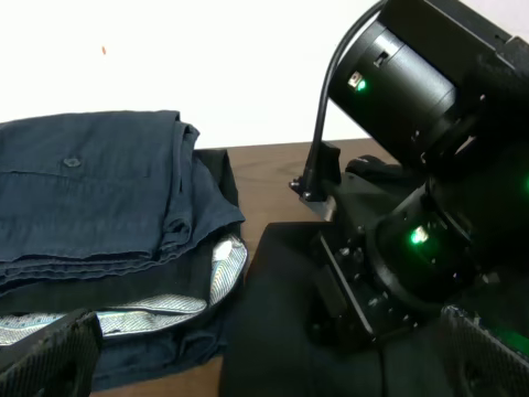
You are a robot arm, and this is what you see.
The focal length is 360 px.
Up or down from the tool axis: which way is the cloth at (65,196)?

down

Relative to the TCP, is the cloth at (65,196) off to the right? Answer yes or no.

no

